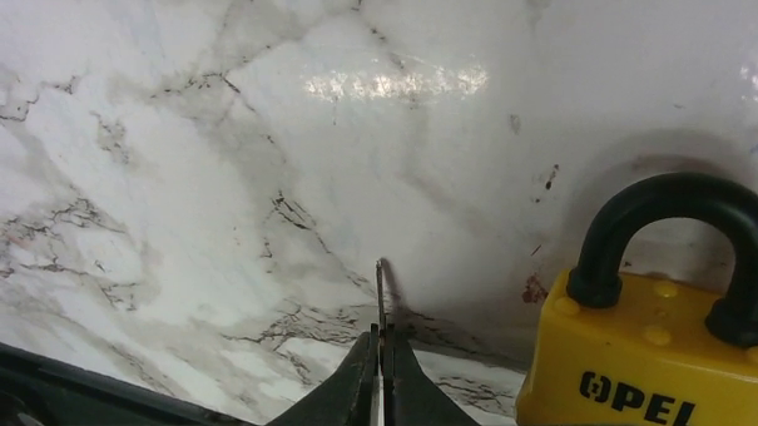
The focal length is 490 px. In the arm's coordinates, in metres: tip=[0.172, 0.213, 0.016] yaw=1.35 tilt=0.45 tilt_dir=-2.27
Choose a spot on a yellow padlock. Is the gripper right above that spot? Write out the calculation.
Yellow padlock: at (652, 382)
Spot straight below the gripper: (391, 332)
Error right in the picture ≈ 0.066 m
Error up in the picture ≈ 0.036 m (as if seen from straight overhead; perspective puts the point's pixel below the landing spot)
Picture right, in the arm's axes = (cos(yaw), sin(yaw)) = (cos(1.35), sin(1.35)) = (0.219, 0.976)
Picture up, in the arm's axes = (-sin(yaw), cos(yaw)) = (-0.976, 0.219)
Move = error right × picture right + error up × picture up = 0.066 × (0.219, 0.976) + 0.036 × (-0.976, 0.219) = (-0.021, 0.072) m
Target = tip + move = (0.172, 0.213) + (-0.021, 0.072) = (0.151, 0.285) m
Length of the move = √((-0.021)² + 0.072²) = 0.075 m
Lined up (within 0.02 m)? 0.075 ≥ 0.02, so no
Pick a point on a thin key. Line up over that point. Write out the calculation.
Thin key: at (380, 286)
Spot straight below the gripper: (391, 332)
Error right in the picture ≈ -0.002 m
Error up in the picture ≈ 0.019 m
Picture right, in the arm's axes = (cos(yaw), sin(yaw)) = (cos(1.35), sin(1.35)) = (0.219, 0.976)
Picture up, in the arm's axes = (-sin(yaw), cos(yaw)) = (-0.976, 0.219)
Move = error right × picture right + error up × picture up = -0.002 × (0.219, 0.976) + 0.019 × (-0.976, 0.219) = (-0.019, 0.002) m
Target = tip + move = (0.172, 0.213) + (-0.019, 0.002) = (0.153, 0.215) m
Length of the move = √((-0.019)² + 0.002²) = 0.019 m
Lined up before the move (within 0.02 m)? 0.019 < 0.02, so yes
